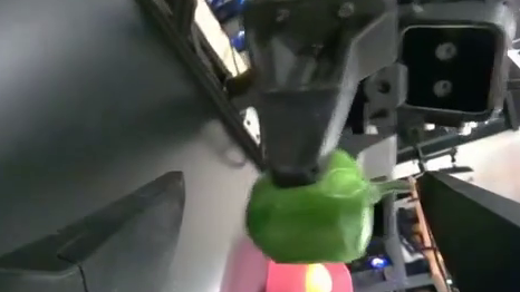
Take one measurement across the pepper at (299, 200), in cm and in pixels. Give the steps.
Physical size ≈ 3.4 cm
Endpoints: (258, 178), (369, 239)
Apparent size = √((369 − 258)² + (239 − 178)²) = 127 px
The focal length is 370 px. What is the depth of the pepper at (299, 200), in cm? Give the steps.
Distance = focal length × physical size / apparent size = 370 × 3.4 / 127 = 9.9 cm
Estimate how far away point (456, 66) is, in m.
0.17
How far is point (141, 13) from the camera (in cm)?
47.4
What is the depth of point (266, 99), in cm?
11.8
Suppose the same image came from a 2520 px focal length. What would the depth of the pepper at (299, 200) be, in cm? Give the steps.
Distance = focal length × physical size / apparent size = 2520 × 3.4 / 127 = 67.5 cm
